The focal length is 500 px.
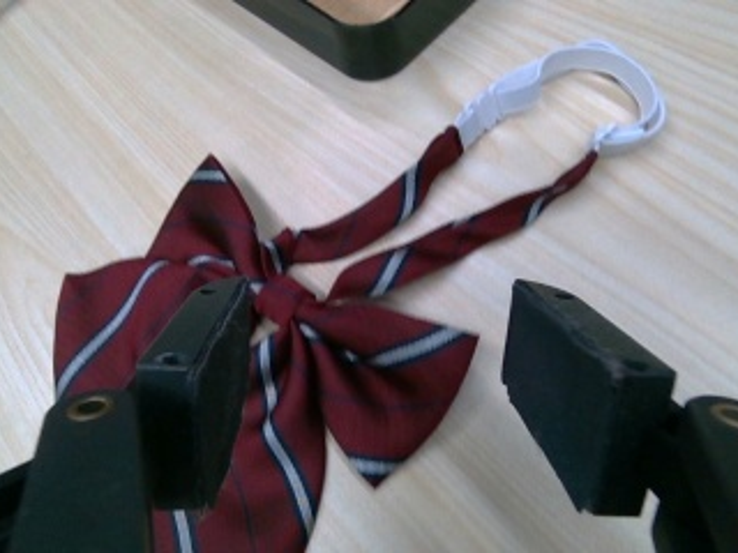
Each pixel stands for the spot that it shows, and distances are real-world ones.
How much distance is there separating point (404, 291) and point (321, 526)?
0.082 m

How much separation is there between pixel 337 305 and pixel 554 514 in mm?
90

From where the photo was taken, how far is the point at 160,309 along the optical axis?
17.6 centimetres

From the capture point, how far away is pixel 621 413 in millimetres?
72

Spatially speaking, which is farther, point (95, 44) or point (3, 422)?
point (95, 44)

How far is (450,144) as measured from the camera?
0.624 ft

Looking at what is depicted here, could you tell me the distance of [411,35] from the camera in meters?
0.204

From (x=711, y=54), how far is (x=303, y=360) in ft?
0.635

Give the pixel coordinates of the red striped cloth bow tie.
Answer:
(284, 300)

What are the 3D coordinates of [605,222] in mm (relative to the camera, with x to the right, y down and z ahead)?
(82, -19, 182)

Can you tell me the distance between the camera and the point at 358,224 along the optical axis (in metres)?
0.185

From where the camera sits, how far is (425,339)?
156mm

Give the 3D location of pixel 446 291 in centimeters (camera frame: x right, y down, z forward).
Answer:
(2.7, 0.5, 17.9)

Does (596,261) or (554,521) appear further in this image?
(596,261)

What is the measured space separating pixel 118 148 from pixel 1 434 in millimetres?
128

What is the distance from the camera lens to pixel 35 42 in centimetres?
25.1

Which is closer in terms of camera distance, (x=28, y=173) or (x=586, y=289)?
(x=586, y=289)

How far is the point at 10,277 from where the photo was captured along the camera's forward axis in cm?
20.1
